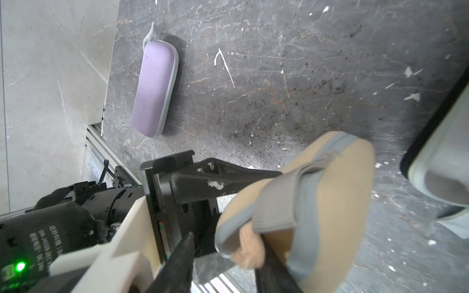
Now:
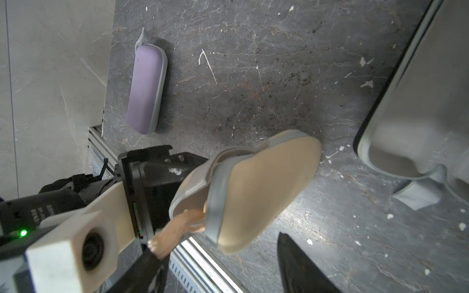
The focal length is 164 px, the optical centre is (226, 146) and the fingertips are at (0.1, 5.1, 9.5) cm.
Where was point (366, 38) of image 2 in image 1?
[414, 46]
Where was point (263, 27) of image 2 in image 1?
[291, 28]
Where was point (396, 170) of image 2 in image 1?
[447, 195]
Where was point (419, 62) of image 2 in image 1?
out of view
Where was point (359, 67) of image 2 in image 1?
[404, 77]
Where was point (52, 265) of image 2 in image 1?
out of view
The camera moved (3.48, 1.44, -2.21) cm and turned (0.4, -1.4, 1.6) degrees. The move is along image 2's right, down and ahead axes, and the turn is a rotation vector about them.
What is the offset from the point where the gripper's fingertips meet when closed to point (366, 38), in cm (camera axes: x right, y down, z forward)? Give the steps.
In image 1: (414, 46)
Lens distortion: small
Without the rotation = (414, 46) rotated by (-0.4, 1.4, -1.6) degrees = (420, 39)
Parallax in x = 420 - 366 = 54 px
Pixels from centre = 420 - 226 = 194 px
Depth = (focal length × move right - pixels from centre × move ahead) / parallax = (164 × 3.48 - 194 × (-2.21)) / 54 = (570.72 - (-428.74)) / 54 = 999.46 / 54 = 18.5 cm
Right of the camera ≈ 15.9 cm
Down from the camera ≈ -11.4 cm
Offset = (right, down, depth) - fingertips = (15.9, -11.4, 18.5) - (0.1, 5.1, 9.5) = (15.8, -16.5, 9.0) cm
Would the fingertips close on that exact spot? no
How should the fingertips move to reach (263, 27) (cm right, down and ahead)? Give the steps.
In image 1: (291, 28)
Lens distortion: small
Without the rotation = (291, 28) rotated by (-0.4, 1.4, -1.6) degrees = (292, 27)
Parallax in x = 292 - 263 = 29 px
Pixels from centre = 292 - 226 = 66 px
Depth = (focal length × move right - pixels from centre × move ahead) / parallax = (164 × 3.48 - 66 × (-2.21)) / 29 = (570.72 - (-145.86)) / 29 = 716.58 / 29 = 24.7 cm
Right of the camera ≈ 5.7 cm
Down from the camera ≈ -16.8 cm
Offset = (right, down, depth) - fingertips = (5.7, -16.8, 24.7) - (0.1, 5.1, 9.5) = (5.6, -21.9, 15.2) cm
Would the fingertips close on that exact spot? no
